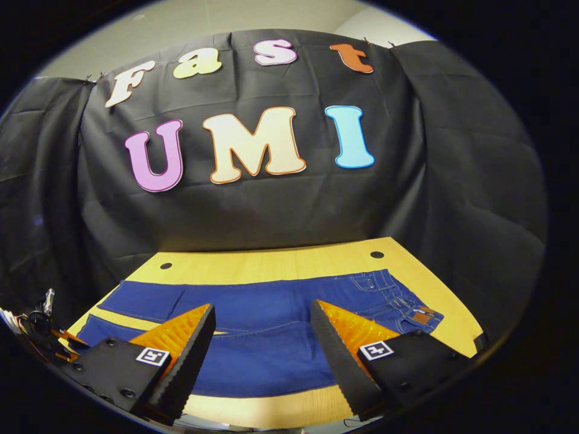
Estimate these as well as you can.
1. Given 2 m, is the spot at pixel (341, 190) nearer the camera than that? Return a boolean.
True
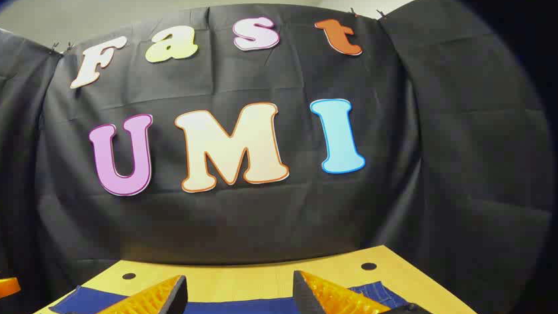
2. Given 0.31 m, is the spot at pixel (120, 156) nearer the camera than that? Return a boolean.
False
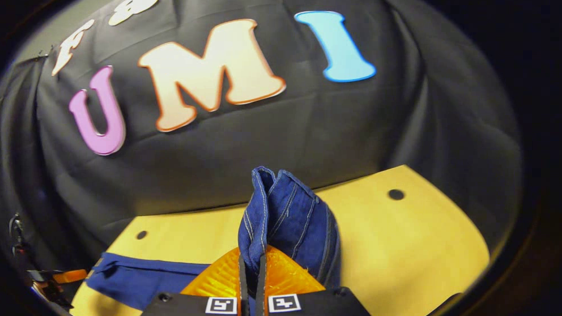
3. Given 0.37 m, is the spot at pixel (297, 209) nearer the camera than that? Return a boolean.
True
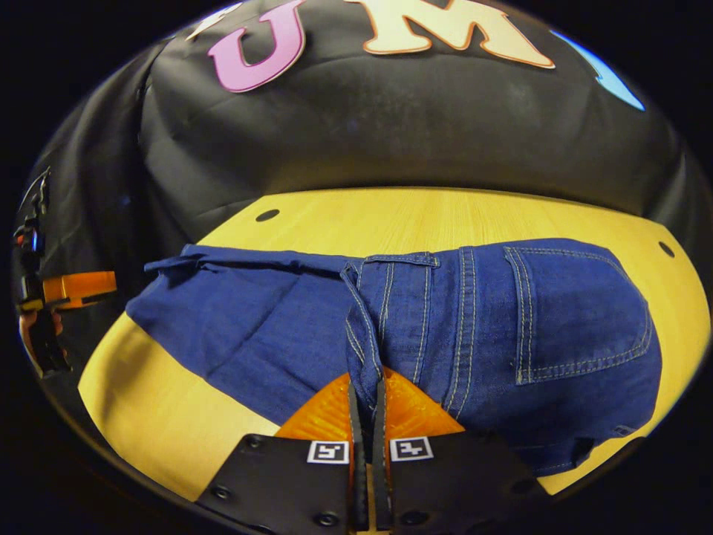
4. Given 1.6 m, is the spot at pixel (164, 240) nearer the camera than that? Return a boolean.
True
